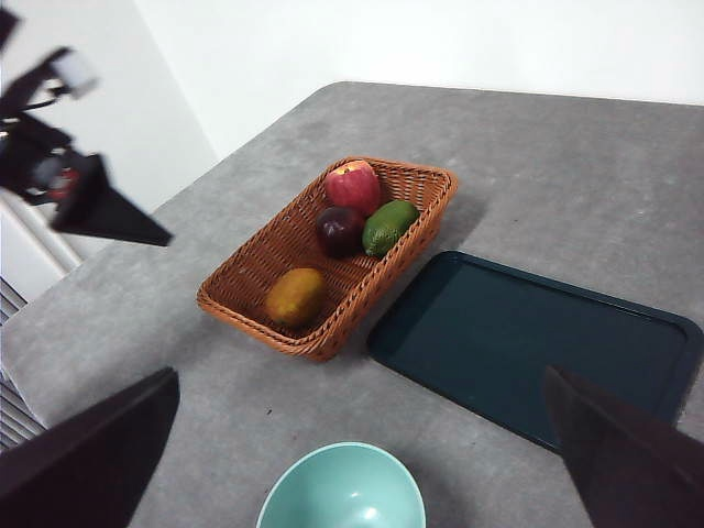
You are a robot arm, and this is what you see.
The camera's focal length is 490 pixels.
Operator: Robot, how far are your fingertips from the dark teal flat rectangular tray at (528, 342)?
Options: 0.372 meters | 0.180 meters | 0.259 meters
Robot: 0.372 meters
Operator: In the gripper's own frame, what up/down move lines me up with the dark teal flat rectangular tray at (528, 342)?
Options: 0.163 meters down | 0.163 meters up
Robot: 0.163 meters down
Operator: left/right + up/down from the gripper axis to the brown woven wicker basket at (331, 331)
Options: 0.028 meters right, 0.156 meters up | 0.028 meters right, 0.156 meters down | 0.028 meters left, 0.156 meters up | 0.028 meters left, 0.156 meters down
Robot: 0.028 meters left, 0.156 meters down
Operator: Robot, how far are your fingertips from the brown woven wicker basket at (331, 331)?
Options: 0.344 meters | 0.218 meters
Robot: 0.344 meters
